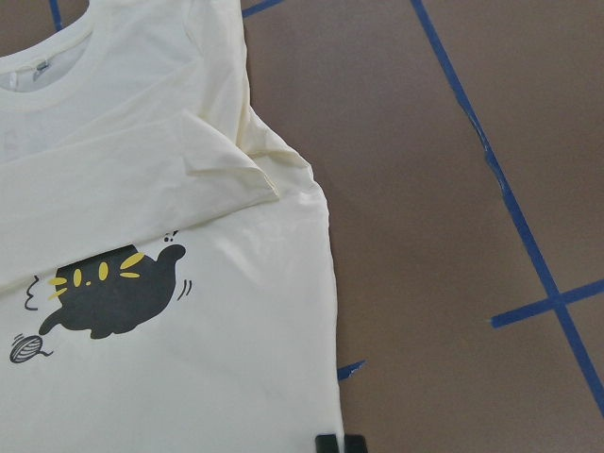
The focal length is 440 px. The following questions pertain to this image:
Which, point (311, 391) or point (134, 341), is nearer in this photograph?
point (311, 391)

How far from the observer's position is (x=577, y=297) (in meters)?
0.368

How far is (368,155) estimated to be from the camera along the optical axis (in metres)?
0.431

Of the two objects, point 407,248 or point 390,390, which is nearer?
point 390,390

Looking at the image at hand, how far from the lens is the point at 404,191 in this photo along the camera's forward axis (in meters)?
0.418

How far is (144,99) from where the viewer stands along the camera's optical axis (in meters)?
0.430

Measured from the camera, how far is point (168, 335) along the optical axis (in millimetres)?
376

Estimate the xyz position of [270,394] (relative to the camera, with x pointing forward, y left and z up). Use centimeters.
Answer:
(34.5, 2.6, -13.3)

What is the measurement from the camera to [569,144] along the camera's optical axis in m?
0.400

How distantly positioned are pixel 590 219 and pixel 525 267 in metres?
0.071

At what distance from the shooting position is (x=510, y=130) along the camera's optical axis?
41.3 centimetres

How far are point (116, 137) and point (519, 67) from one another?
15.74 inches

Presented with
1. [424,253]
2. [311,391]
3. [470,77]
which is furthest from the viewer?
[470,77]

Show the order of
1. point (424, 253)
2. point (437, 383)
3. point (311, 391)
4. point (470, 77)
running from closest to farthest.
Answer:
point (311, 391) < point (437, 383) < point (424, 253) < point (470, 77)

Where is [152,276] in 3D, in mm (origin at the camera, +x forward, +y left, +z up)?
(399, 138, -47)

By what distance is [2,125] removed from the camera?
45.2 cm

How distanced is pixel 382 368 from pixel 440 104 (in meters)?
0.258

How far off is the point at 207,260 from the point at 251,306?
0.060 meters

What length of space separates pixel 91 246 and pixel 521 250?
393mm

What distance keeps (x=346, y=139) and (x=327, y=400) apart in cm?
24.6

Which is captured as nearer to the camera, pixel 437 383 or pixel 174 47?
pixel 437 383

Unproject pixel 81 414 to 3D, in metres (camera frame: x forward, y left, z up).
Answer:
(0.366, 0.186, -0.160)

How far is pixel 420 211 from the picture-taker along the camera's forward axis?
0.411m
